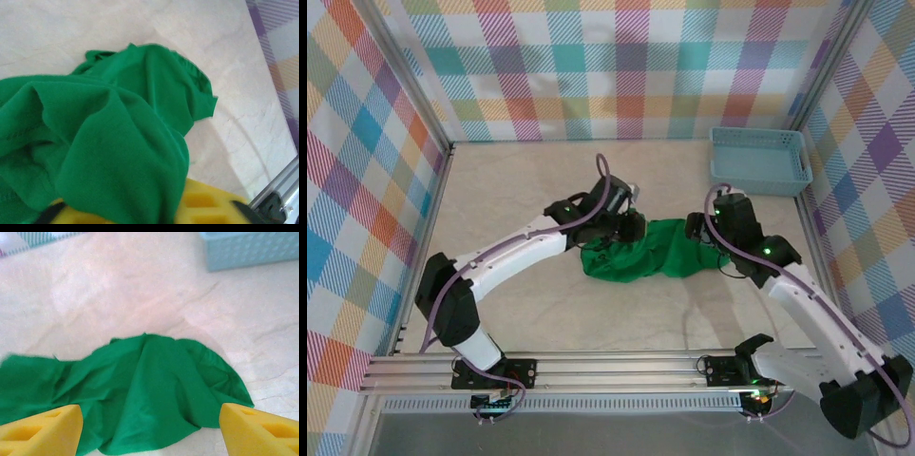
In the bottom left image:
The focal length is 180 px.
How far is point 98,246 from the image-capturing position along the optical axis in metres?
0.452

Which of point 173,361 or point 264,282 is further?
point 264,282

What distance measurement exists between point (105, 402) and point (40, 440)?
0.787ft

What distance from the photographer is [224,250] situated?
0.296 metres

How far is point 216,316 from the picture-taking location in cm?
31.8

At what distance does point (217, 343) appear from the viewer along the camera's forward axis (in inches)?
11.90

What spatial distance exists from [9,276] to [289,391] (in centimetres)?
67.7

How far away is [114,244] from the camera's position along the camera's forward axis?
1.446ft

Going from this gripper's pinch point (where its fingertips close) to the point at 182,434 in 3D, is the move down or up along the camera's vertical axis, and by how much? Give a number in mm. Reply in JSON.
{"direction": "down", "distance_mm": 91}

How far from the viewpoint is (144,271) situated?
1.277 feet

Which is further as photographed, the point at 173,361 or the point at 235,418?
the point at 173,361

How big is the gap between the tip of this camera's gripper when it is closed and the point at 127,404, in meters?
0.186

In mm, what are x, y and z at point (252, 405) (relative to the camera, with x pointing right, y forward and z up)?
(148, 254, -86)

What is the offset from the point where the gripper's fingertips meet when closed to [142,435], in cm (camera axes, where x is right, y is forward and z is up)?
(-0.9, 16.5, -9.4)

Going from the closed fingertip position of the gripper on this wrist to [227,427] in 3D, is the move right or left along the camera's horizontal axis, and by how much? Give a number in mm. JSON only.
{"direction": "right", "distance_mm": 36}

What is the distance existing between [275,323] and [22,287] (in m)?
0.568

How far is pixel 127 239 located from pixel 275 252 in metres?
0.310

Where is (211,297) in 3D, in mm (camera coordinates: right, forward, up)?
(116, 332, 86)

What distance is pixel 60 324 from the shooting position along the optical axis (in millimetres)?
397

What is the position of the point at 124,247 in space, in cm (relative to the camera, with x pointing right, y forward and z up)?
(-5.5, 42.8, 22.8)

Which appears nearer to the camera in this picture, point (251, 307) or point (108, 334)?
point (251, 307)

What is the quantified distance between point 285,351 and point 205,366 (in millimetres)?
121

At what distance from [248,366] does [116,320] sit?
249 mm

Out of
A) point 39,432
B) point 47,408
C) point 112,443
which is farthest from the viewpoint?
point 47,408

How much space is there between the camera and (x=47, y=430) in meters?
0.066

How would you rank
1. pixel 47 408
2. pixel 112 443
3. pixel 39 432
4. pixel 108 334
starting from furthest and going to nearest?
pixel 108 334
pixel 47 408
pixel 112 443
pixel 39 432

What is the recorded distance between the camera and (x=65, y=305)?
412mm
